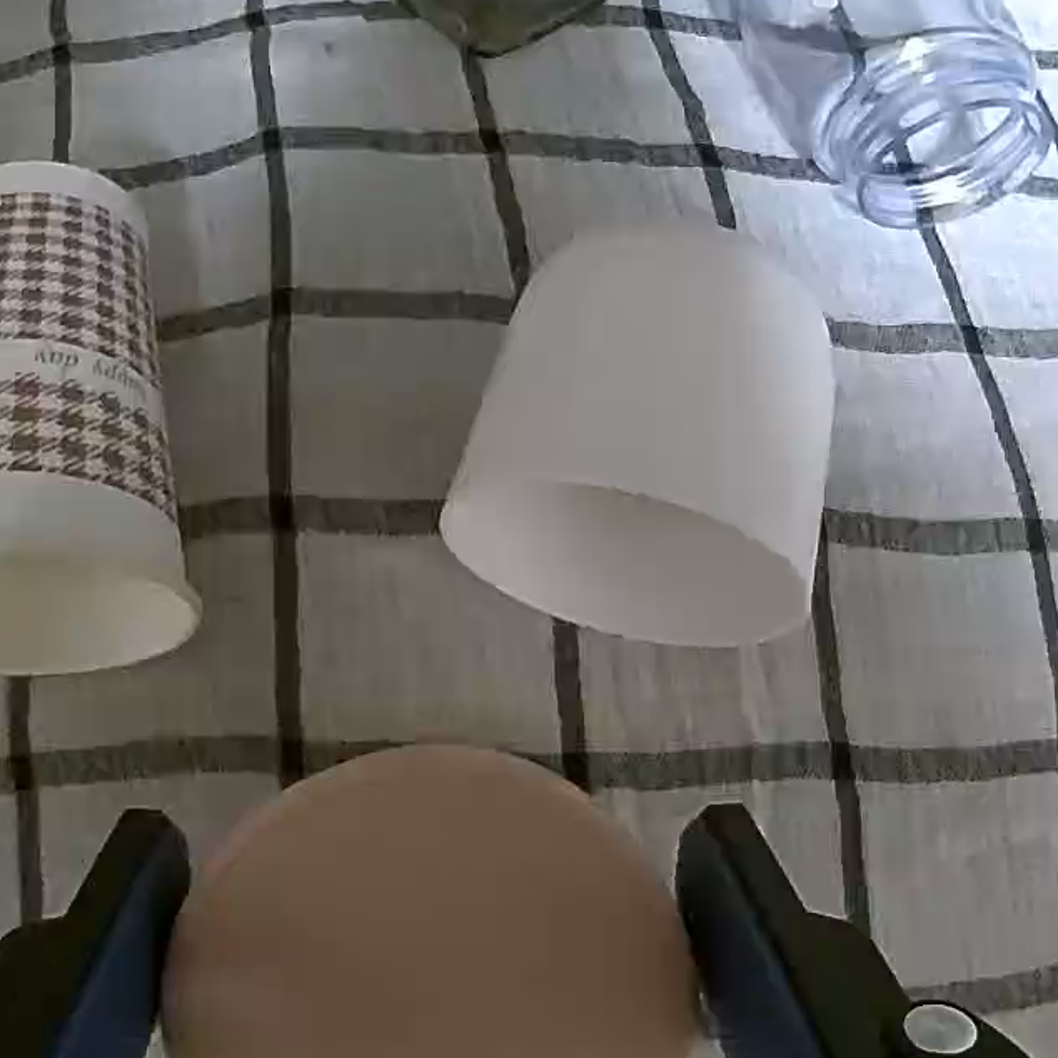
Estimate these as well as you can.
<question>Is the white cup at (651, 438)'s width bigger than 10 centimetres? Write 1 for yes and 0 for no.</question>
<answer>0</answer>
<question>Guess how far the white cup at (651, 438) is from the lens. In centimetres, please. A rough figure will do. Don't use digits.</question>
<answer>Sixteen centimetres.</answer>
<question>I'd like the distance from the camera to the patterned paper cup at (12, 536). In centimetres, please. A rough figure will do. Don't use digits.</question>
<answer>Sixteen centimetres.</answer>
